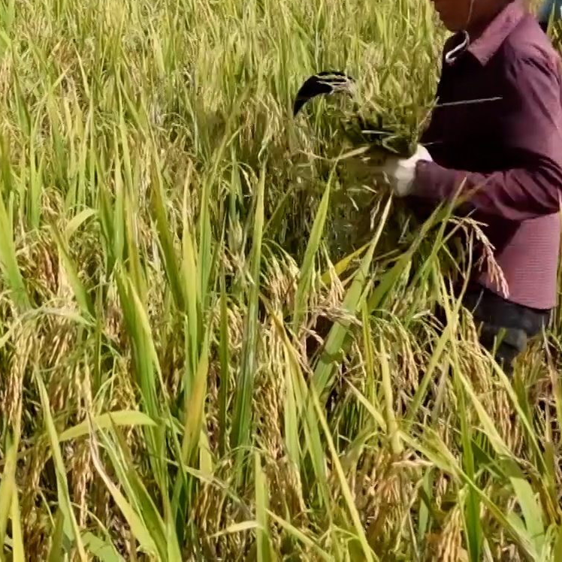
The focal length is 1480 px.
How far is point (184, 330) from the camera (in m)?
2.688
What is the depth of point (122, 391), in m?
2.612
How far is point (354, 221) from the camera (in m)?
3.491
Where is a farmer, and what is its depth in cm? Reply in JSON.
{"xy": [490, 104], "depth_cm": 315.6}
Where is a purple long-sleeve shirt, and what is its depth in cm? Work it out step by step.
Location: (505, 151)
Edges: (494, 21), (522, 303)
Size in pixels = sqrt((522 - 494)^2 + (303 - 21)^2) = 283 px
Actual size: about 59.9 cm
Distance = focal length * actual size / size in pixels = 1480 * 59.9 / 283 = 313.3 cm
